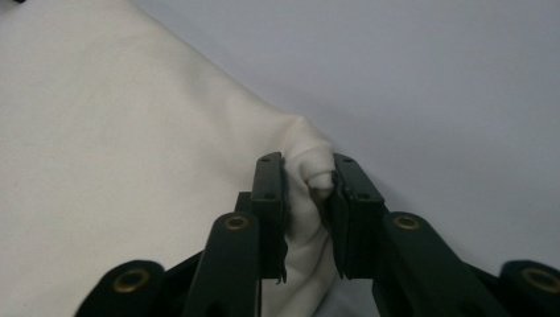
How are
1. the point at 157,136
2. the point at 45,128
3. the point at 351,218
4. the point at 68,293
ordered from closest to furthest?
the point at 351,218, the point at 68,293, the point at 157,136, the point at 45,128

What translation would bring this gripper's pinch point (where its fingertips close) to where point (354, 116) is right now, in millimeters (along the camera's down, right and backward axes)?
(-24, 23, -9)

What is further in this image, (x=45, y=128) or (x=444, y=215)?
(x=45, y=128)

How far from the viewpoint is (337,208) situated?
0.080 meters

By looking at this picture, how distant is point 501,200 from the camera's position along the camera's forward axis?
3.98 inches

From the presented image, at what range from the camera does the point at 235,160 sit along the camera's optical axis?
11.0cm

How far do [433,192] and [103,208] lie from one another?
0.419 feet

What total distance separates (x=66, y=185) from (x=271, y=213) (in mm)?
104

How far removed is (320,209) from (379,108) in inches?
2.26

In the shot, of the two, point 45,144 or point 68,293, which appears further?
point 45,144

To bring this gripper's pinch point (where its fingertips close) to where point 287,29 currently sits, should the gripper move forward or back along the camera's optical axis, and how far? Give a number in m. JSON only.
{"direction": "forward", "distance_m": 0.037}

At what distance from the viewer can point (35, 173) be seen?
13.0 cm

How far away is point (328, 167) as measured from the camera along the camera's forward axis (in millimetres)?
88

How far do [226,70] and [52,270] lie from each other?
108 mm

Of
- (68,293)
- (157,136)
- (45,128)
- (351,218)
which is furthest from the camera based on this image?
(45,128)

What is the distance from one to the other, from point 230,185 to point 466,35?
0.411 feet

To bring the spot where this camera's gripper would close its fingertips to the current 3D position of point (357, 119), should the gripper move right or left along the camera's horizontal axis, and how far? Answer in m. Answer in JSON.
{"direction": "right", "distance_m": 0.024}

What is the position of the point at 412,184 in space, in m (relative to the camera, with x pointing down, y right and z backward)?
(0.010, 0.050, -0.107)

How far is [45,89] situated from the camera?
0.530 ft

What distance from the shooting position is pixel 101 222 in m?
0.110

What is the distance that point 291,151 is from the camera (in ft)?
0.313

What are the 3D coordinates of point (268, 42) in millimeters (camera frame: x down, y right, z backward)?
(-59, -6, -148)

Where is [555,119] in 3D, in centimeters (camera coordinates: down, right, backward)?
(-1.5, 10.7, -11.1)

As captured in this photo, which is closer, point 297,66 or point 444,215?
point 444,215

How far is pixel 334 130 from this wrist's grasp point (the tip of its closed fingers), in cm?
2.5

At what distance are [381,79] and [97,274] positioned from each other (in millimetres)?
135

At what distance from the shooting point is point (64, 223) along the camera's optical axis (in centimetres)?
11.4
